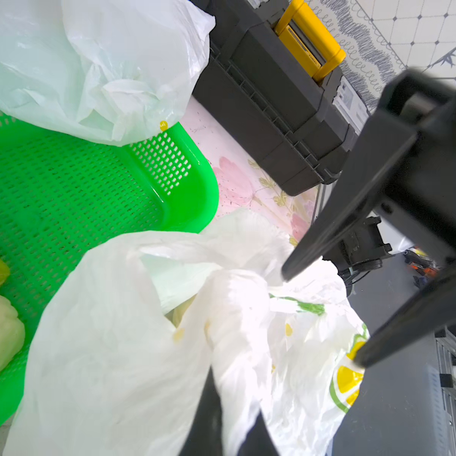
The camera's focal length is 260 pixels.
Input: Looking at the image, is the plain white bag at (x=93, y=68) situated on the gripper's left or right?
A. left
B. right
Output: A. left
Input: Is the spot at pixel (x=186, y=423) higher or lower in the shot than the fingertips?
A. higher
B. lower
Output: B. lower
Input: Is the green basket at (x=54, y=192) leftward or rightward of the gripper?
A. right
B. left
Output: B. left
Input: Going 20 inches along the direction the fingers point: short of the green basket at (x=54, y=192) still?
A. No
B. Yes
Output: A. No
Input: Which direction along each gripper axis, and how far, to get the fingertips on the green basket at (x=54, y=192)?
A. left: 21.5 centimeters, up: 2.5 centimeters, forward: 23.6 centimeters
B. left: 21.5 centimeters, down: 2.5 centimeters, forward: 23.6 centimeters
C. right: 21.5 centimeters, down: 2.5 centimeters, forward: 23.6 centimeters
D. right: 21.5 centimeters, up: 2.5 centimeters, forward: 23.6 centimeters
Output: B. left: 21.5 centimeters, down: 2.5 centimeters, forward: 23.6 centimeters
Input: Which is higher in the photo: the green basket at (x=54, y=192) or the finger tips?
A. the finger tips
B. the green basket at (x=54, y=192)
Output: B. the green basket at (x=54, y=192)
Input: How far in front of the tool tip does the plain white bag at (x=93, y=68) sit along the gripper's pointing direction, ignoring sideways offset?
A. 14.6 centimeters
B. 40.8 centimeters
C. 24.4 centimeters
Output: C. 24.4 centimeters
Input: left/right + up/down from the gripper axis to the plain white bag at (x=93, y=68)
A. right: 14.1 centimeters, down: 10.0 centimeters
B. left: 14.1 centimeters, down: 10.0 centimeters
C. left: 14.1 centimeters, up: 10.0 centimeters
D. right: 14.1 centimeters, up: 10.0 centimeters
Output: C. left: 14.1 centimeters, up: 10.0 centimeters
